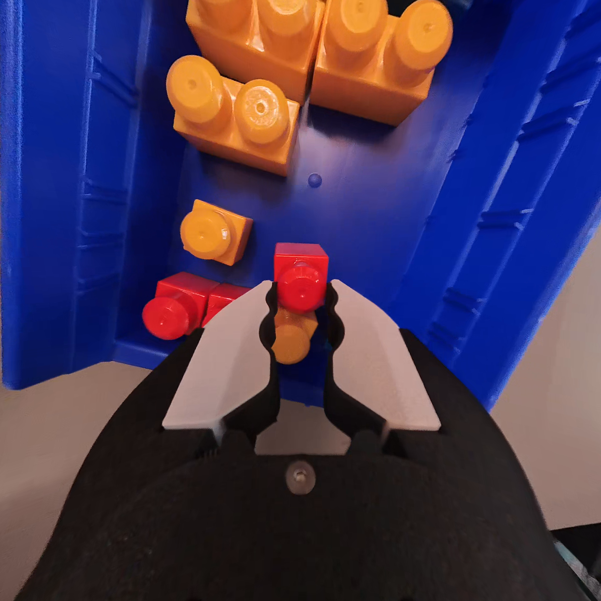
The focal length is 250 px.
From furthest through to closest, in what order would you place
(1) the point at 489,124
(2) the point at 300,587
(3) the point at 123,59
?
(1) the point at 489,124, (3) the point at 123,59, (2) the point at 300,587

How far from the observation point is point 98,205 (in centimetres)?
12.0

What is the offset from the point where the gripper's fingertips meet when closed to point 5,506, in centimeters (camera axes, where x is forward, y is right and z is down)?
(10.9, -29.6, 21.5)

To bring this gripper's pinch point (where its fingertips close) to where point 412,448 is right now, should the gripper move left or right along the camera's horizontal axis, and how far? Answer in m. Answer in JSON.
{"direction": "right", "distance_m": 0.026}

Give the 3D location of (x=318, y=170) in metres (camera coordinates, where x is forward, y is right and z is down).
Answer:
(0.181, 0.013, -0.093)

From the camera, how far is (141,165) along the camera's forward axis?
13.9 centimetres

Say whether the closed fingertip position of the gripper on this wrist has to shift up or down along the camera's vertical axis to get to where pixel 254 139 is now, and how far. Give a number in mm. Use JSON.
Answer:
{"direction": "up", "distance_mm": 71}

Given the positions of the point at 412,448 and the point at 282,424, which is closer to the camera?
the point at 412,448

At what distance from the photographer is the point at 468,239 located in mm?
152

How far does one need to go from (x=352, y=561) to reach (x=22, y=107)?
0.491 ft

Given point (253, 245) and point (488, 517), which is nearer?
point (488, 517)

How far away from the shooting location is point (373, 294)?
0.681ft

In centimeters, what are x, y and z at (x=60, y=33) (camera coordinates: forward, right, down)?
(8.6, -8.2, -9.1)

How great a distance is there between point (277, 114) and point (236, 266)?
10.6cm

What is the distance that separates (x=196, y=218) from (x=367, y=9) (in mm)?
122

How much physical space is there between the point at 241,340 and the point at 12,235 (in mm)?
92

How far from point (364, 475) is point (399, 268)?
0.177m

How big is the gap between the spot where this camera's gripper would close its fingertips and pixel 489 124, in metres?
0.156

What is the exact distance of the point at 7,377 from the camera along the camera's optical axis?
10.5 cm

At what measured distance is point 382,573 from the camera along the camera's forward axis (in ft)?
0.127

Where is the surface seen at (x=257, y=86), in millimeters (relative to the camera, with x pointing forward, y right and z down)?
(117, -20, -99)

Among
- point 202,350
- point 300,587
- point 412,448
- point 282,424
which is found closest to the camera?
point 300,587

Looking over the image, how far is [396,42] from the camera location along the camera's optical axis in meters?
0.118

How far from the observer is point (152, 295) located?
0.186m

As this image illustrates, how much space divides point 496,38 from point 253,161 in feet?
0.582

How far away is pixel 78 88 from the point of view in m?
0.096

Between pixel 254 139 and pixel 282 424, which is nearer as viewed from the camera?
pixel 254 139
